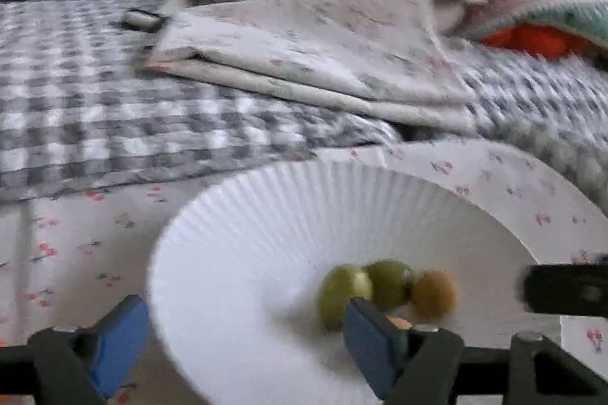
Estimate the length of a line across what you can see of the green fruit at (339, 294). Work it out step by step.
Real size ≈ 3.4 cm
Edges: (319, 315), (363, 271)
Apparent size = √((363 − 319)² + (315 − 271)²) = 62 px
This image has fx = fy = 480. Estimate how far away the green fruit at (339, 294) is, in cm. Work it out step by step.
Distance from the camera = focal length × real size / apparent size = 480 × 3.4 / 62 = 26.3 cm
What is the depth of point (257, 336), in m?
0.232
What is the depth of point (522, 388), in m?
0.068
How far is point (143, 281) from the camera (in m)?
0.279
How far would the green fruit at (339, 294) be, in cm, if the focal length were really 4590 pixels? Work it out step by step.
Distance from the camera = focal length × real size / apparent size = 4590 × 3.4 / 62 = 251.7 cm
